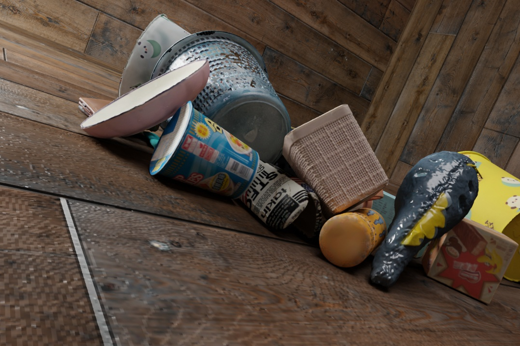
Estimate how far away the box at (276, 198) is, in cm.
57.6
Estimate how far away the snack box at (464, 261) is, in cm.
63.9
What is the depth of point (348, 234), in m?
0.513
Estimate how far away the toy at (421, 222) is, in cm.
59.7
